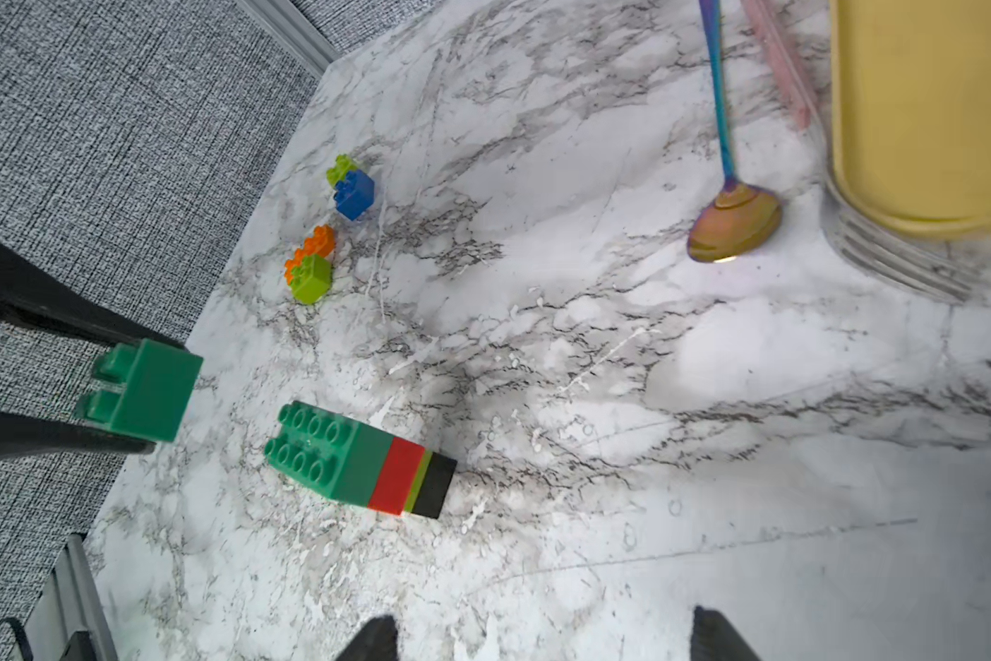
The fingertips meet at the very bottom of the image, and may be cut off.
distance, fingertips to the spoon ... 0.18 metres.
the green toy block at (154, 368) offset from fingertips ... Left by 0.14 metres / up by 0.01 metres / forward by 0.09 metres.
